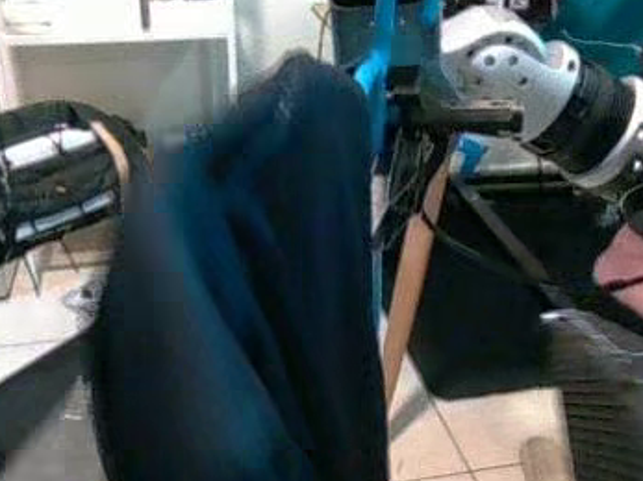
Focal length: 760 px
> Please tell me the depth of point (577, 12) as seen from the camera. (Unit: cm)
Close to 109.9 centimetres.
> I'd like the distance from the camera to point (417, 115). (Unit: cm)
It's 34.0 centimetres away.
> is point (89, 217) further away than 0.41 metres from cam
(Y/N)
Y
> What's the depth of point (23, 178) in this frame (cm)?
It's 89.6 centimetres away.
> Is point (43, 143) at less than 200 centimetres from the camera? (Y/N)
Y
